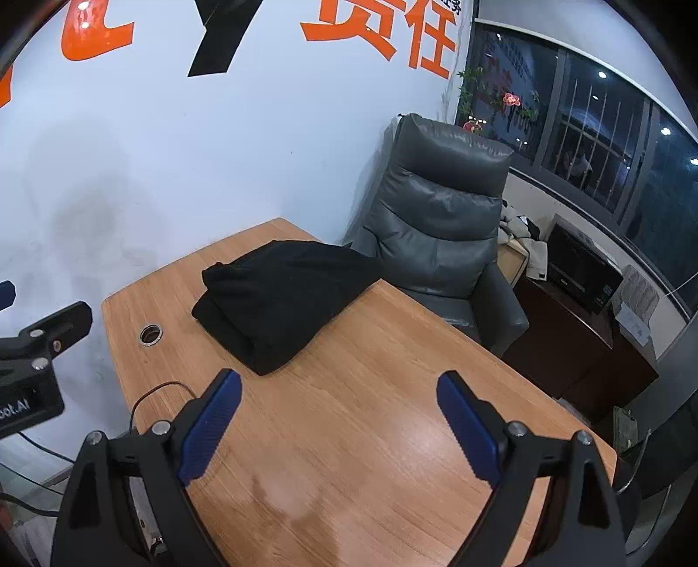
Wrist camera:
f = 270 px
[request] camera to the surface at <378, 494> distance pls
[reply] Approximately 315 mm.
[request] depth of the surface at <249, 224>
[reply] Approximately 852 mm.
[request] What depth does the camera see the surface at <445, 137> at?
[reply] Approximately 890 mm.
[request] how about the surface at <163, 394>, is it farther than 200 mm from the camera
Write 1 for yes and 0 for no.
[reply] 1
[request] How far from the camera would you say the surface at <244, 341> is?
[reply] Approximately 473 mm.
